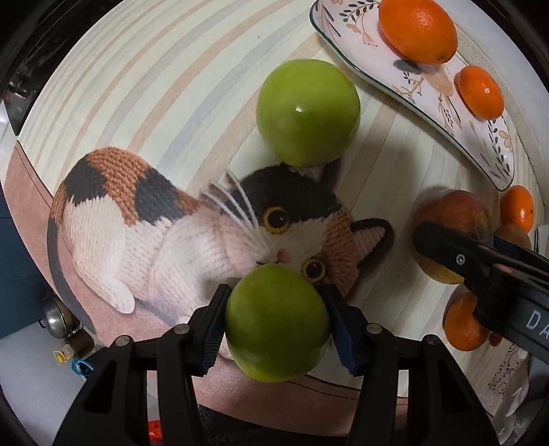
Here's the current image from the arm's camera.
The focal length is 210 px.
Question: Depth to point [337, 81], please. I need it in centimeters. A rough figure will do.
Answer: ~8 cm

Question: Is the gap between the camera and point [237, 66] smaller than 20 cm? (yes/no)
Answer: Yes

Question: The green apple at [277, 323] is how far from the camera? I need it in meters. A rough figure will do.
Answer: ~0.08 m

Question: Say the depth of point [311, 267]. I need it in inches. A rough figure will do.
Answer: ~5 in

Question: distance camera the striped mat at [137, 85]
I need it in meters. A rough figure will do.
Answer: ~0.11 m

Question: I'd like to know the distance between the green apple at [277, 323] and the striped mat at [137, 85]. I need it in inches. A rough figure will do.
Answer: ~8 in

